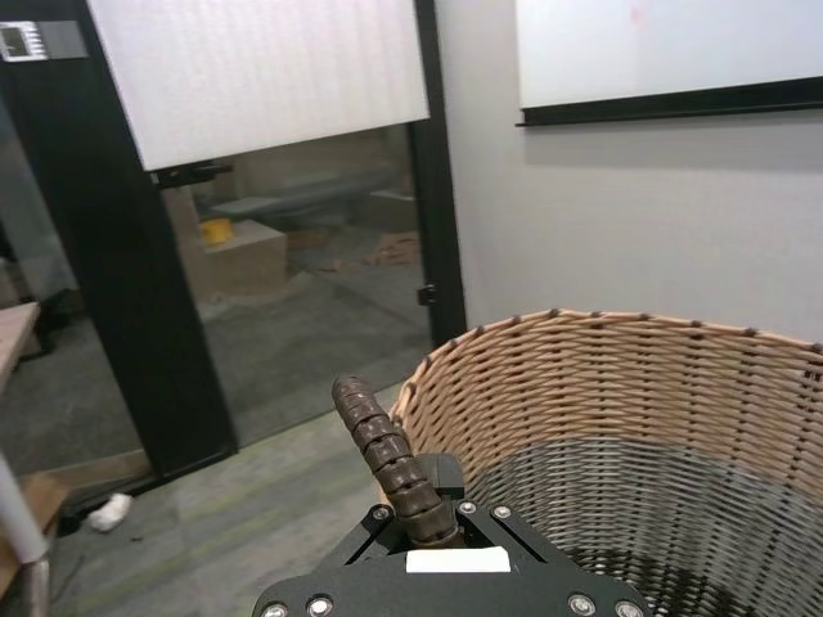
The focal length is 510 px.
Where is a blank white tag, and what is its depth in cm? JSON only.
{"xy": [457, 562], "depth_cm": 11.0}
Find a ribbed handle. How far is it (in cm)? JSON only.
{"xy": [387, 462], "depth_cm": 12.9}
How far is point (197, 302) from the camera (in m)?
1.652
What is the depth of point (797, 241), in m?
1.030
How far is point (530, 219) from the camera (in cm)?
166.6
